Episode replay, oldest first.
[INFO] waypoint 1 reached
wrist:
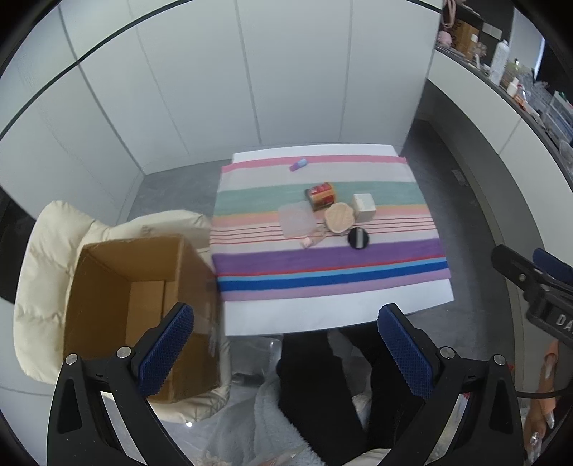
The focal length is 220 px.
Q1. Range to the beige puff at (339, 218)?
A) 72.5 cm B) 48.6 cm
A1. B

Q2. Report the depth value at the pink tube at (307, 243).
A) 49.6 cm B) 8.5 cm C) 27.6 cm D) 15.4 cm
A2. A

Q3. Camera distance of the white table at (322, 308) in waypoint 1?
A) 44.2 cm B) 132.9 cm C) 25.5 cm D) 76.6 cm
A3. A

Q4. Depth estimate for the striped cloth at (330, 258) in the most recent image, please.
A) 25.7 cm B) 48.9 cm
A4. B

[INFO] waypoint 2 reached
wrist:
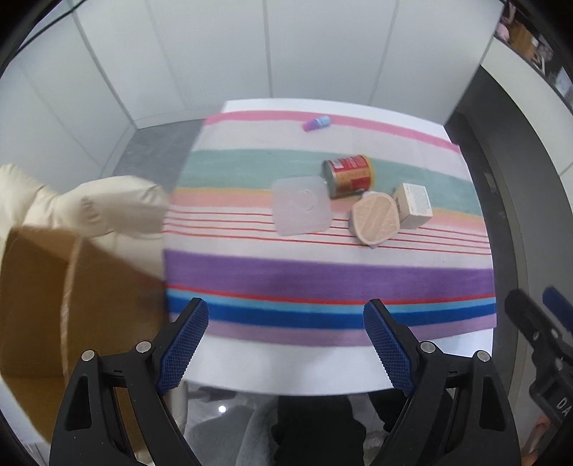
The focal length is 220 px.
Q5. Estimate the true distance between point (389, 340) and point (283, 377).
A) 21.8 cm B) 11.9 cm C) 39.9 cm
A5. A

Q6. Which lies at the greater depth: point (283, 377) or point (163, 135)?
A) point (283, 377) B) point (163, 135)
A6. B

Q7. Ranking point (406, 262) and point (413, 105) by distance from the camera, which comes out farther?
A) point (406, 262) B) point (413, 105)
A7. B

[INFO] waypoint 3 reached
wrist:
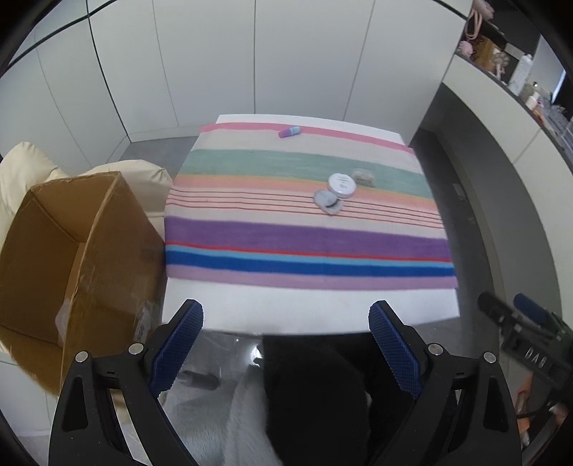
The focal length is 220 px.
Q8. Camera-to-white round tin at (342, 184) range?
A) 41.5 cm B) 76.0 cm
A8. A

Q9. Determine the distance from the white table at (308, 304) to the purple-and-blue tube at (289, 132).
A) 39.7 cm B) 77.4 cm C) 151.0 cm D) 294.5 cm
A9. A

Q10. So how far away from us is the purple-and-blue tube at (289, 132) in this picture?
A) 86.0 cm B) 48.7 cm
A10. B

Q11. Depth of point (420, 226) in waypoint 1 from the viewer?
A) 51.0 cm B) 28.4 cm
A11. A

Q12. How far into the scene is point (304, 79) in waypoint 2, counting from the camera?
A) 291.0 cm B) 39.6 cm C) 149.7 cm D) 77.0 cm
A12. D

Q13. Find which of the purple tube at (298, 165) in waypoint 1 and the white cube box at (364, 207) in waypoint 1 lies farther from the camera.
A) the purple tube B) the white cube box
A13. A

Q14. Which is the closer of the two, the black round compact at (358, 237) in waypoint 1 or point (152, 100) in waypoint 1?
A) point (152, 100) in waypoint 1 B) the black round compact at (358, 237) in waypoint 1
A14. B

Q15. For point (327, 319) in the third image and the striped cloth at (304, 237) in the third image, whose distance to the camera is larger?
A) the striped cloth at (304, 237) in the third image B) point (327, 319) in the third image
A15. A

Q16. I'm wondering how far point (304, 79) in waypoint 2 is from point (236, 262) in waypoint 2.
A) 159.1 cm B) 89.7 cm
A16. B

